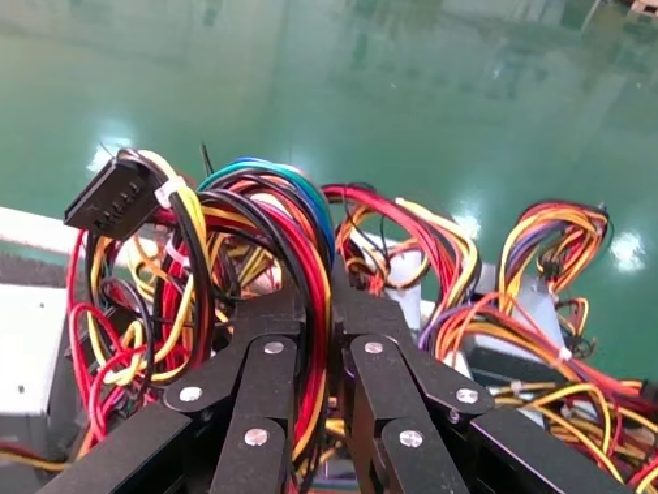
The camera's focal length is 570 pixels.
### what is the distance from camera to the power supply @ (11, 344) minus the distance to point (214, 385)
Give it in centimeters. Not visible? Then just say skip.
17.7 centimeters

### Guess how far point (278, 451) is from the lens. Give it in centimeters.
9.0 centimeters

